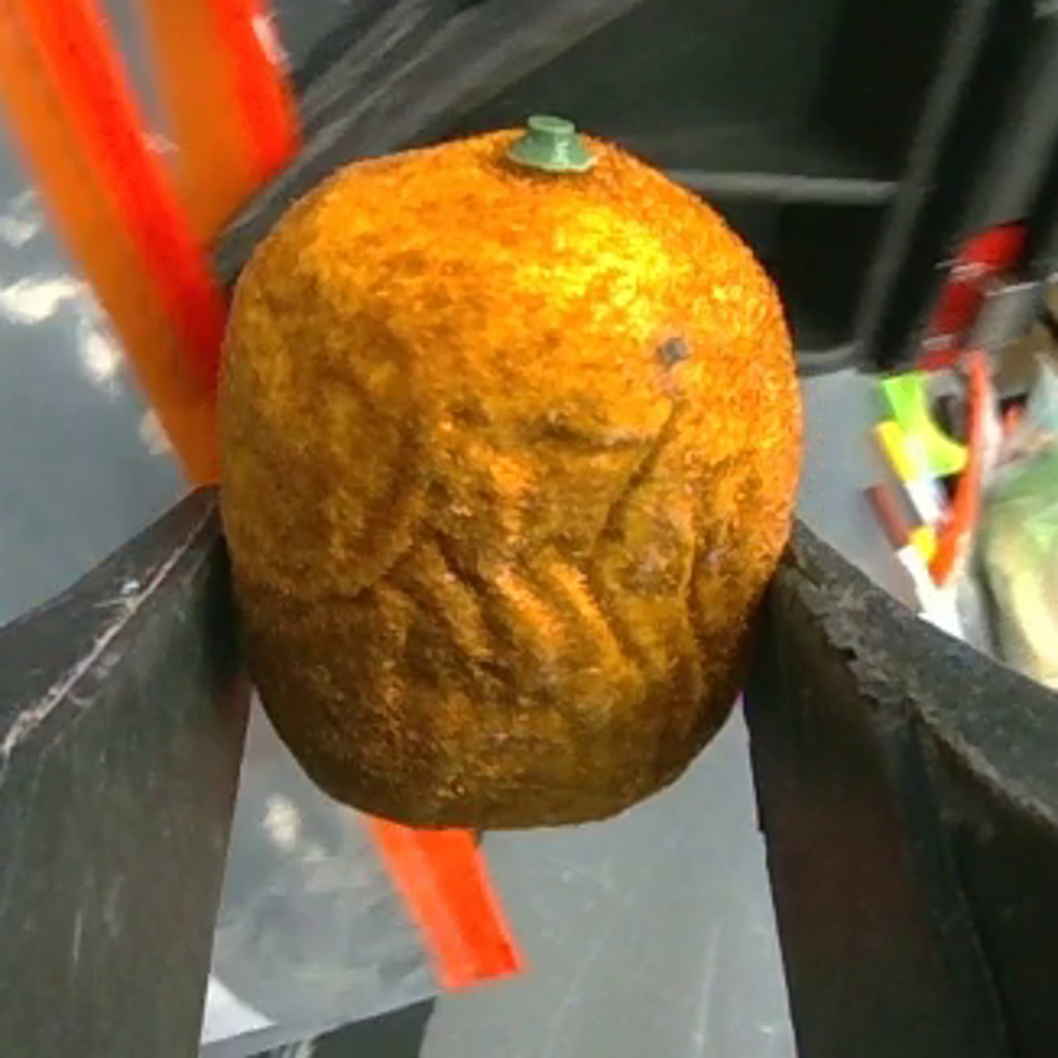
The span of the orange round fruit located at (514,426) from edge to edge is 0.05 m.
